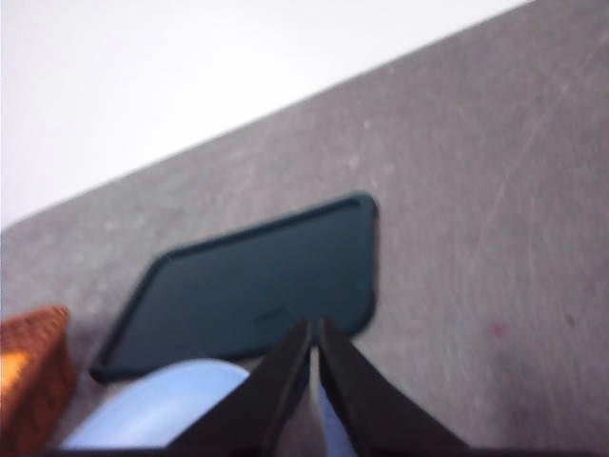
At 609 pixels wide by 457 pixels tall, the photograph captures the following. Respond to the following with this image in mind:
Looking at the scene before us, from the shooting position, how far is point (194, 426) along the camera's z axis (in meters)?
0.071

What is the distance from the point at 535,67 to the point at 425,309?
33.5 cm

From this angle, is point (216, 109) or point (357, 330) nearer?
point (357, 330)

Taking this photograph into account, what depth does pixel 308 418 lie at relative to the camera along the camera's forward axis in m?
0.256

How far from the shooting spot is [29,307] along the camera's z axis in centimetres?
56.0

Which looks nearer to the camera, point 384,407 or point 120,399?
point 384,407

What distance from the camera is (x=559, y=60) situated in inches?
17.79

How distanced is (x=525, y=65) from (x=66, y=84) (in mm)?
721

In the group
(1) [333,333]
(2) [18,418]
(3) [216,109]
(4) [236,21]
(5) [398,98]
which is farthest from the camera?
(3) [216,109]

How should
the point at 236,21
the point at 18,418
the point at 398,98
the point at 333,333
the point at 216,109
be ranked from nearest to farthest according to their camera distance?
the point at 333,333
the point at 18,418
the point at 398,98
the point at 236,21
the point at 216,109

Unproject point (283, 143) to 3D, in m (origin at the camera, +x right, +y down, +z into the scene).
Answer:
(-0.042, -0.120, 0.613)

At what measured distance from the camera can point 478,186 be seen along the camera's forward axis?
35.3 centimetres

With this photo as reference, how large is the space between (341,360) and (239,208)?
43.1cm

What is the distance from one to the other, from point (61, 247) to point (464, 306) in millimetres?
644

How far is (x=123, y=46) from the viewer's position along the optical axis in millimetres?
703

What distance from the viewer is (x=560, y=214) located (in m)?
0.292

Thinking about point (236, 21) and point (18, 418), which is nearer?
point (18, 418)

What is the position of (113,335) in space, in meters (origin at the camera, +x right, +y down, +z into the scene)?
(-0.185, 0.100, 0.401)

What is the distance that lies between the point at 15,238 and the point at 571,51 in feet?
3.128

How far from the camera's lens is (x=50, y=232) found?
76.8 cm

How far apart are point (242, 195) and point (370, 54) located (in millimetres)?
326

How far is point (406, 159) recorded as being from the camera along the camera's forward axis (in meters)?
0.434

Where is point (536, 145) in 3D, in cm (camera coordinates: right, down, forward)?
(18.6, -6.9, 36.1)
